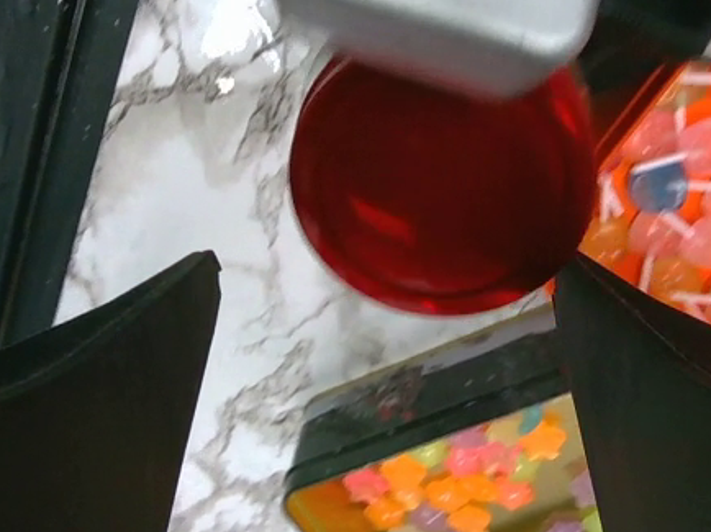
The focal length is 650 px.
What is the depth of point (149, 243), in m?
0.286
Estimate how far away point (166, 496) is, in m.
0.117
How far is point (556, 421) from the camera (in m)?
0.300
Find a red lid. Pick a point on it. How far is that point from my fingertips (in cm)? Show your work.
Where the fingertips would meet: at (382, 265), depth ≈ 14.9 cm
Red lid: at (446, 202), depth ≈ 12.5 cm
Forward = object depth - fingertip depth = 12.5 - 14.9 = -2.4 cm
Right of the fingertips ≈ 1.3 cm
Down from the fingertips ≈ -1.5 cm
Total distance = √(forward² + right² + down²) = √((-2.4)² + 1.3² + (-1.5)²) = 3.1 cm
